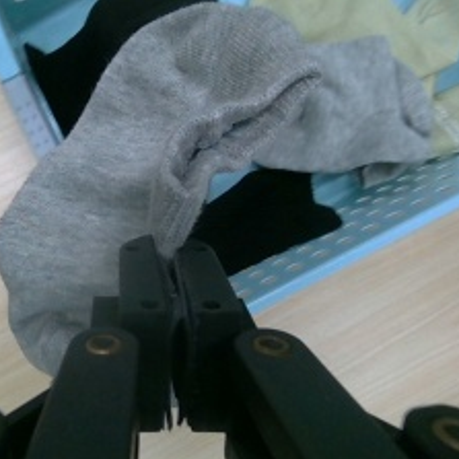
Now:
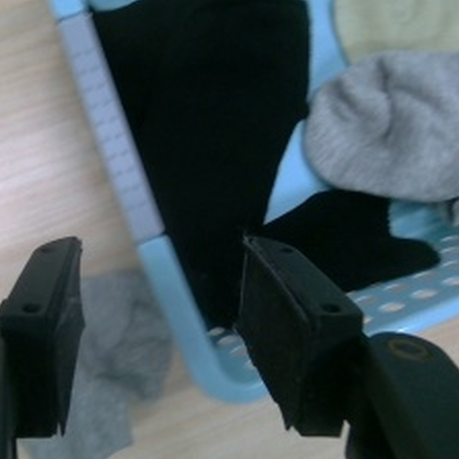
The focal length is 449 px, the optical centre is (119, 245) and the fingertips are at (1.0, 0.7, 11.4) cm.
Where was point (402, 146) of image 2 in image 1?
[313, 127]
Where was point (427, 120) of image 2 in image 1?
[329, 104]
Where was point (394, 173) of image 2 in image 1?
[307, 152]
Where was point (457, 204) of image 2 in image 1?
[365, 171]
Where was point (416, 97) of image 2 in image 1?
[321, 85]
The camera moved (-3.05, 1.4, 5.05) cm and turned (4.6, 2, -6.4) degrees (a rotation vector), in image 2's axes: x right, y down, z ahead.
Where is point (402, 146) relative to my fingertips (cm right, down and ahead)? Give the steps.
Same point in image 1: (313, 127)
Lens distortion: small
With the camera's turn undone = (313, 127) rotated by (-4.6, -2, 6.4) degrees = (301, 187)
Shift in x = 301 - 402 = -101 px
Pixels from centre = 301 - 119 = 182 px
Depth = (focal length · move right - pixels from centre · move ahead) / shift = (449 · (-3.05) - 182 · 5.05) / (-101) = (-1369.45 - 919.1) / (-101) = -2288.55 / (-101) = 22.7 cm
Right of the camera ≈ 14.5 cm
Down from the camera ≈ -5.0 cm
From the fingertips = (right, down, depth) - fingertips = (14.5, -5.0, 22.7) - (1.0, 0.7, 11.4) = (13.5, -5.7, 11.3) cm
Would the fingertips close on that exact spot? no
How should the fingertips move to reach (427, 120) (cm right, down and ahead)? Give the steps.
Same point in image 1: (329, 104)
Lens distortion: small
With the camera's turn undone = (329, 104) rotated by (-4.6, -2, 6.4) degrees = (318, 167)
Shift in x = 318 - 427 = -109 px
Pixels from centre = 318 - 119 = 199 px
Depth = (focal length · move right - pixels from centre · move ahead) / shift = (449 · (-3.05) - 199 · 5.05) / (-109) = (-1369.45 - 1004.95) / (-109) = -2374.4 / (-109) = 21.8 cm
Right of the camera = (x - centre x) · depth / focal length = (427 - 119) · 21.8 / 449 = 15.0 cm
Down from the camera = (y - centre y) · depth / focal length = (120 - 245) · 21.8 / 449 = -6.1 cm
From the fingertips = (right, down, depth) - fingertips = (15.0, -6.1, 21.8) - (1.0, 0.7, 11.4) = (14.0, -6.8, 10.4) cm
Would the fingertips close on that exact spot? no
